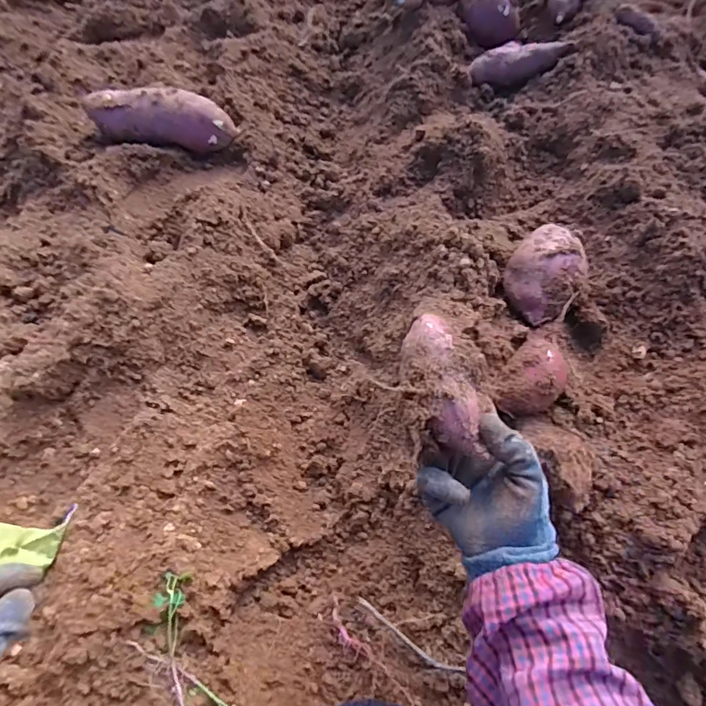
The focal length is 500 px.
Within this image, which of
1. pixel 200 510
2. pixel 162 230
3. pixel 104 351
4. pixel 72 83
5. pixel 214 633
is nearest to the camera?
pixel 214 633

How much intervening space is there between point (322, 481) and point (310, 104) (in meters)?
0.932

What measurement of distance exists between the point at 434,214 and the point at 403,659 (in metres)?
0.650

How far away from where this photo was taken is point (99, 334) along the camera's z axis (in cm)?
76.6

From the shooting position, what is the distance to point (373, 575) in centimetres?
64.1

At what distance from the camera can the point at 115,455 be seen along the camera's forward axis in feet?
2.388

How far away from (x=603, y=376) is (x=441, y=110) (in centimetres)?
66.8

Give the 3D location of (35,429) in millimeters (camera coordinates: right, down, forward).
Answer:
(-479, 116, 750)

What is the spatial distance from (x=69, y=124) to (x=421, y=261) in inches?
34.28

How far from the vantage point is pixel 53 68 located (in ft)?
3.687

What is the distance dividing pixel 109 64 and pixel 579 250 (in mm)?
1183

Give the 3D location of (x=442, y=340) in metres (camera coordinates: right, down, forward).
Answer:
(0.068, -0.010, 0.379)

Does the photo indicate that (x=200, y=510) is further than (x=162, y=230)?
No

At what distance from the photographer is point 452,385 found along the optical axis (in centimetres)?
36.7

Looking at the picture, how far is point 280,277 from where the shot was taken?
0.919 metres

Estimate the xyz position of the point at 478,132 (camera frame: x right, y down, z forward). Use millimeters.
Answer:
(227, -399, 897)

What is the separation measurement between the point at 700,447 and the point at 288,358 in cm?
59.0

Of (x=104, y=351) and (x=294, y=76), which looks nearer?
(x=104, y=351)

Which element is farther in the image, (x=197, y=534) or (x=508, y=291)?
(x=508, y=291)

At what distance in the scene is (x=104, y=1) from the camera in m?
1.330

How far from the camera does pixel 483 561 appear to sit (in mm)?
363

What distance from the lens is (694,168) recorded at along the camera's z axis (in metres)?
0.831

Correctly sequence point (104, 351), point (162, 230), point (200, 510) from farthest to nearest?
point (162, 230) → point (104, 351) → point (200, 510)
